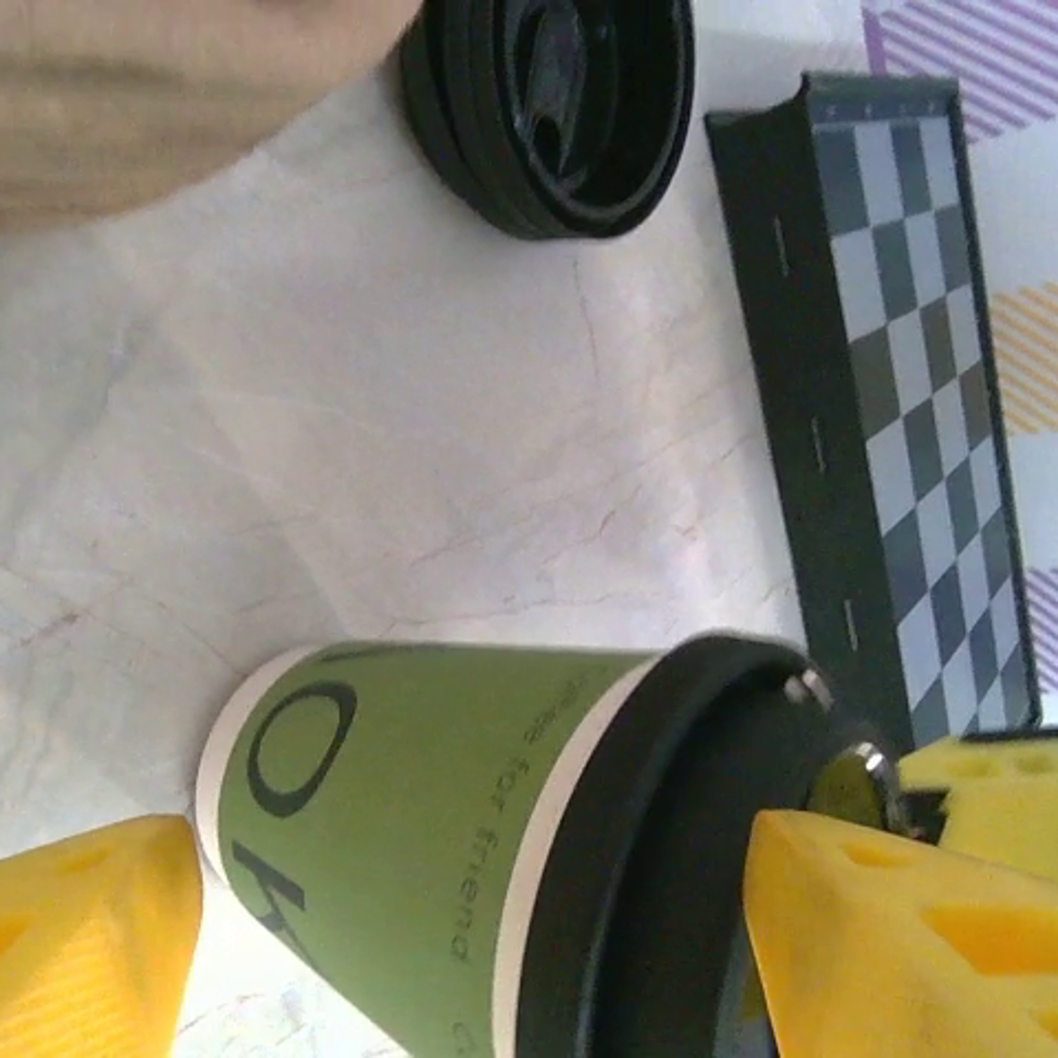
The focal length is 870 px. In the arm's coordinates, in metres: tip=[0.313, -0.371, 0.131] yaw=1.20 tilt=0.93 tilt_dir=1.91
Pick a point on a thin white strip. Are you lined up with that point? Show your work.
Thin white strip: pixel (536, 843)
Spot straight below the gripper: (71, 753)
Error right in the picture ~ 0.017 m
Error up in the picture ~ -0.002 m
Picture right, in the arm's axes = (cos(yaw), sin(yaw)) = (cos(1.20), sin(1.20)) = (0.362, 0.932)
Picture up, in the arm's axes = (-sin(yaw), cos(yaw)) = (-0.932, 0.362)
Move = error right * picture right + error up * picture up = 0.017 * (0.362, 0.932) + (-0.002) * (-0.932, 0.362) = (0.008, 0.015) m
New position = tip + move = (0.313, -0.371) + (0.008, 0.015) = (0.321, -0.356) m
Length of the move = sqrt(0.008**2 + 0.015**2) = 0.017 m
Lined up (within 0.02 m)? 0.017 < 0.02, so yes
